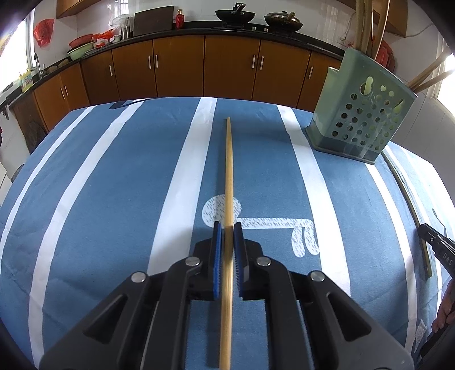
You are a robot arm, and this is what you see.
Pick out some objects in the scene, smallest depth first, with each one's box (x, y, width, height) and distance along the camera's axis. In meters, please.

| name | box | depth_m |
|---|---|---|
| brown wooden cabinet | [297, 52, 44, 60] | 0.916 |
| brown wooden cabinet | [80, 50, 40, 55] | 0.917 |
| brown wooden cabinet | [112, 40, 45, 60] | 0.937 |
| brown wooden cabinet | [153, 35, 51, 62] | 0.972 |
| brown wooden cabinet | [204, 35, 56, 65] | 0.990 |
| brown wooden cabinet | [253, 40, 58, 67] | 1.001 |

